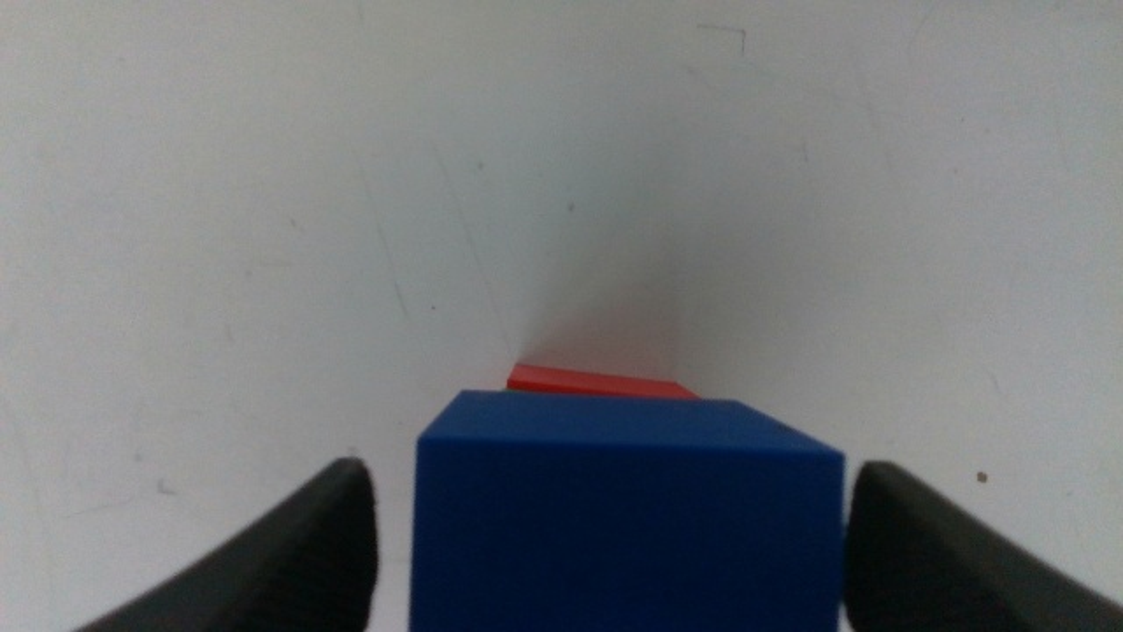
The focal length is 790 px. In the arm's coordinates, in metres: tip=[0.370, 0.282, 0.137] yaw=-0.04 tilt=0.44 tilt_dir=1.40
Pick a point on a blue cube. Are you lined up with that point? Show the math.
Blue cube: pixel (622, 515)
Going straight down, the gripper lands at: (588, 515)
Offset right in the picture ≈ 0.006 m
Offset up in the picture ≈ -0.001 m
Picture right, in the arm's axes = (cos(yaw), sin(yaw)) = (cos(-0.04), sin(-0.04)) = (0.999, -0.040)
Picture up, in the arm's axes = (-sin(yaw), cos(yaw)) = (0.040, 0.999)
Move = offset right · picture right + offset up · picture up = 0.006 · (0.999, -0.040) + (-0.001) · (0.040, 0.999) = (0.006, -0.001) m
Target = tip + move = (0.370, 0.282) + (0.006, -0.001) = (0.376, 0.281) m
Distance to move = √(0.006² + (-0.001)²) = 0.006 m
Lined up (within 0.02 m)? 0.006 < 0.02, so yes
